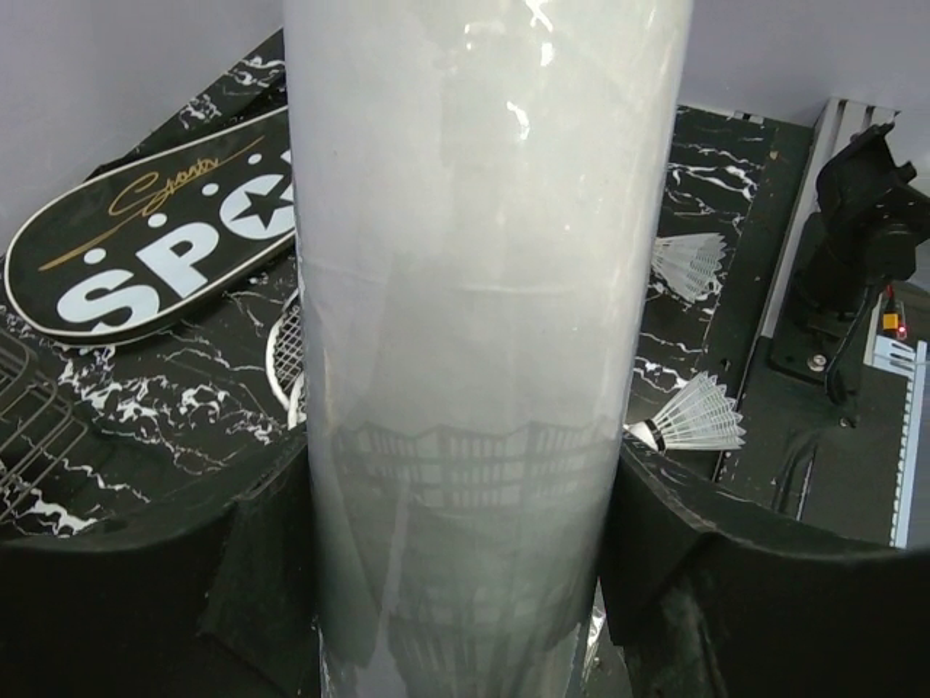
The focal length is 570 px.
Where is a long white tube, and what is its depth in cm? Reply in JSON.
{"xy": [480, 141], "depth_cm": 7.4}
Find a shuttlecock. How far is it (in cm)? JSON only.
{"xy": [686, 261], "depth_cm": 54.7}
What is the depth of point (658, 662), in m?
0.093
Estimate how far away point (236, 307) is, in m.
0.550
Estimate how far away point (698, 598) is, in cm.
7.8
